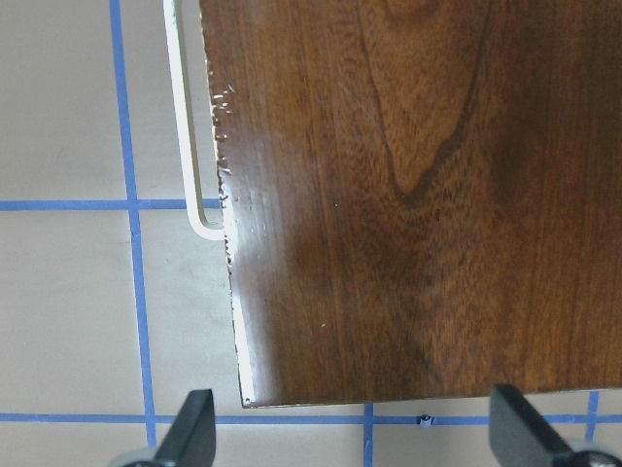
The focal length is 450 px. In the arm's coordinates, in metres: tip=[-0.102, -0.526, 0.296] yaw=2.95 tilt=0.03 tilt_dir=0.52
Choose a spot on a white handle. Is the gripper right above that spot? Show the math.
White handle: pixel (176, 46)
Where the gripper would land: (340, 316)
Offset right in the image ≈ -0.108 m
Offset up in the image ≈ 0.168 m
Image right, in the arm's axes = (cos(yaw), sin(yaw)) = (cos(2.95), sin(2.95)) = (-0.982, 0.190)
Image up, in the arm's axes = (-sin(yaw), cos(yaw)) = (-0.190, -0.982)
Move = offset right * image right + offset up * image up = -0.108 * (-0.982, 0.190) + 0.168 * (-0.190, -0.982) = (0.074, -0.185) m
Target = tip + move = (-0.102, -0.526) + (0.074, -0.185) = (-0.028, -0.711) m
Length of the move = sqrt(0.074^2 + (-0.185)^2) = 0.199 m
Lined up (within 0.02 m)? 0.199 >= 0.02, so no
